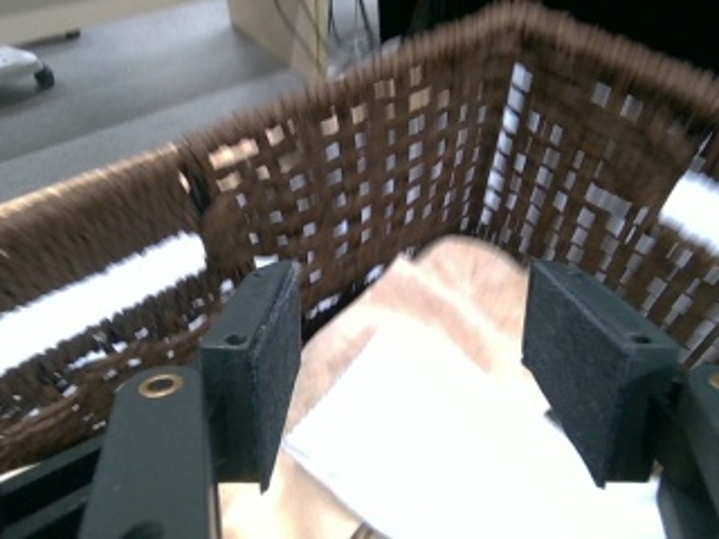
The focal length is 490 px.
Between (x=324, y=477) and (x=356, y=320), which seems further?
(x=356, y=320)

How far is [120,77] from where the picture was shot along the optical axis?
160.6cm

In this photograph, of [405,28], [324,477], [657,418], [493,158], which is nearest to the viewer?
[657,418]

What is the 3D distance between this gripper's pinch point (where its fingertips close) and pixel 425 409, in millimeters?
69

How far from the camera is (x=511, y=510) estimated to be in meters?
0.15

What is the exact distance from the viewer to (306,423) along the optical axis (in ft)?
0.52

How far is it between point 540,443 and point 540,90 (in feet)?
0.46

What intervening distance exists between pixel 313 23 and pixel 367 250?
148.0 cm

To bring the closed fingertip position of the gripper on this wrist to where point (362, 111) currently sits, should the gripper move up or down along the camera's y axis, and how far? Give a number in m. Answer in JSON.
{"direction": "up", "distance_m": 0.065}

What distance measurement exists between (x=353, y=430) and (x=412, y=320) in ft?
0.18

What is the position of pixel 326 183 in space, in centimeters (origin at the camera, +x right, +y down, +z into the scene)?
(-1.2, -3.2, 18.3)

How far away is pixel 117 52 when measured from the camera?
172.0cm

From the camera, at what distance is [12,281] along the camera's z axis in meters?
0.13

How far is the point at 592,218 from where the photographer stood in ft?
0.69

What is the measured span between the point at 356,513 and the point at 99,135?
1.51m

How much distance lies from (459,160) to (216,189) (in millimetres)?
119

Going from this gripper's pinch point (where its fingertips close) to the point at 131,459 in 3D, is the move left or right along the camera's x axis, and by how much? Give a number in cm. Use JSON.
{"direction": "left", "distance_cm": 3.6}

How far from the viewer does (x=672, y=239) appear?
18.6 centimetres

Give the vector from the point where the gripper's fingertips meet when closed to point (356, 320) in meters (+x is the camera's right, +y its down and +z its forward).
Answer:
(-0.012, 0.013, 0.083)

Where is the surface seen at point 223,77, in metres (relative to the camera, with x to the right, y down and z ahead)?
(-0.454, -0.641, 1.626)

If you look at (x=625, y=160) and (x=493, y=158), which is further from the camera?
(x=493, y=158)

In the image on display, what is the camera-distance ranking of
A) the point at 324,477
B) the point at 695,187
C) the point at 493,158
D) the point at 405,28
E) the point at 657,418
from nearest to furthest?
the point at 657,418, the point at 324,477, the point at 695,187, the point at 493,158, the point at 405,28

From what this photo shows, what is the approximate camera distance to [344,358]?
183 millimetres

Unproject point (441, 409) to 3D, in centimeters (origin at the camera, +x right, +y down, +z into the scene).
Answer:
(2.8, 4.9, 16.9)

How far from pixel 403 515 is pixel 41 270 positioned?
125 millimetres

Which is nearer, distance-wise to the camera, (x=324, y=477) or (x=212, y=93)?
(x=324, y=477)

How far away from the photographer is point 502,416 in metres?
0.17
